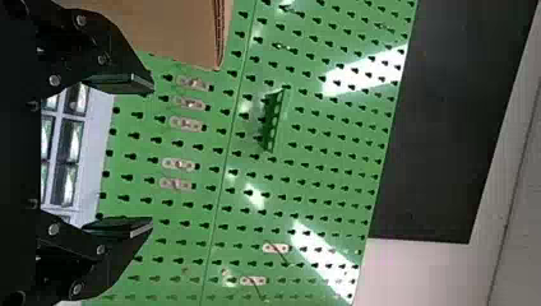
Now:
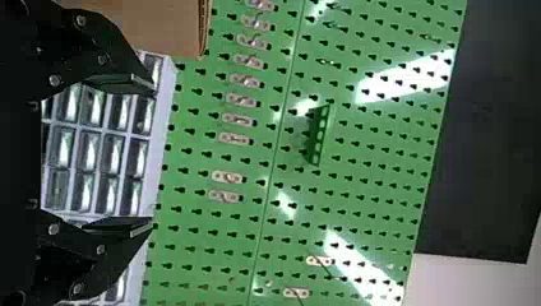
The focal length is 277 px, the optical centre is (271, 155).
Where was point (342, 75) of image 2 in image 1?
[299, 61]
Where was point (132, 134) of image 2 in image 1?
[63, 114]
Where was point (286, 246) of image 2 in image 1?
[242, 234]
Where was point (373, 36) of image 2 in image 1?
[330, 22]
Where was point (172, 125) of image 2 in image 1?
[118, 108]
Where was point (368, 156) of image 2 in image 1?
[324, 143]
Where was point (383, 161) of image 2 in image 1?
[339, 148]
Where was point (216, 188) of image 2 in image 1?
[167, 175]
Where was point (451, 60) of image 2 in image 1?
[403, 50]
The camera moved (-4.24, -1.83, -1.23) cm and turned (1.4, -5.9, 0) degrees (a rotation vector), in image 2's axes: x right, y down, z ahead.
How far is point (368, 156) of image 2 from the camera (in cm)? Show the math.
In image 1: (324, 143)
Lens distortion: small
With the camera's turn undone = (324, 143) rotated by (-1.4, 5.9, 0) degrees = (354, 150)
Disparity in x = 354 - 368 = -14 px
Pixels from centre = 354 - 271 = 83 px
Depth = (focal length * move right - pixels from centre * move ahead) / disparity = (277 * (-4.24) - 83 * (-1.23)) / (-14) = (-1174.48 - (-102.09)) / (-14) = -1072.39 / (-14) = 76.6 cm
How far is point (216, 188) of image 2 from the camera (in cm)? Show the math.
In image 1: (167, 175)
Lens distortion: small
With the camera's turn undone = (167, 175) rotated by (-1.4, 5.9, 0) degrees = (198, 181)
Disparity in x = 198 - 216 = -18 px
Pixels from centre = 198 - 271 = -73 px
Depth = (focal length * move right - pixels from centre * move ahead) / disparity = (277 * (-4.24) - (-73) * (-1.23)) / (-18) = (-1174.48 - 89.79) / (-18) = -1264.27 / (-18) = 70.2 cm
